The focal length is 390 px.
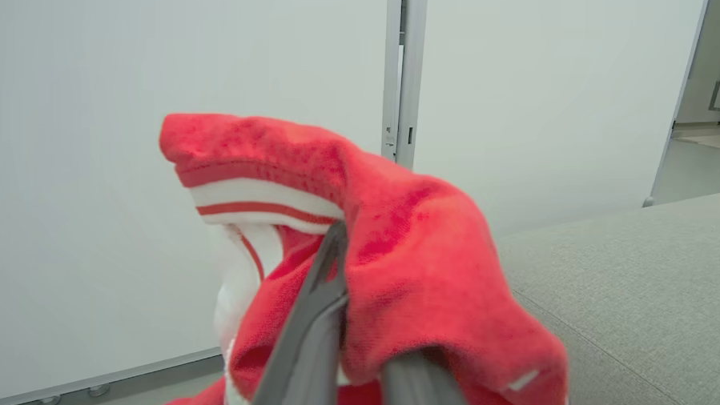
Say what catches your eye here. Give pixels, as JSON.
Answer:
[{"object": "jersey", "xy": [426, 273]}]

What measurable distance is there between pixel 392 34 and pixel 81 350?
31.31 inches

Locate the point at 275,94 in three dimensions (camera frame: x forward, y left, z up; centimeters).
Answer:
(67.2, 14.4, 18.4)

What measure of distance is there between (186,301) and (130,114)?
345 mm

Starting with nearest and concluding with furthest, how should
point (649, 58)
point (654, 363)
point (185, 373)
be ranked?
point (654, 363), point (185, 373), point (649, 58)

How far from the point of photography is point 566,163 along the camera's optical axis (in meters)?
1.061

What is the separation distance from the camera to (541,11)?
34.13 inches

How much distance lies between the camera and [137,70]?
568 mm

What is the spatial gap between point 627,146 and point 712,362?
3.074 feet

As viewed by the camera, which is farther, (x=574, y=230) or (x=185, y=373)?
(x=185, y=373)

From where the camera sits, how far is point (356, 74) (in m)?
0.728

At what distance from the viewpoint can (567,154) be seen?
3.457ft

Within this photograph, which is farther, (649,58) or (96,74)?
(649,58)

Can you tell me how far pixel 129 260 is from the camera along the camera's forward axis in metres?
0.645

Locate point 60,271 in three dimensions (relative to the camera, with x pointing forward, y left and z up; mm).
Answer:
(601, 480, -111)

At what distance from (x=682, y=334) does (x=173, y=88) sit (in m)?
0.739

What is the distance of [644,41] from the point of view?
1050 mm

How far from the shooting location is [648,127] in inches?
46.40
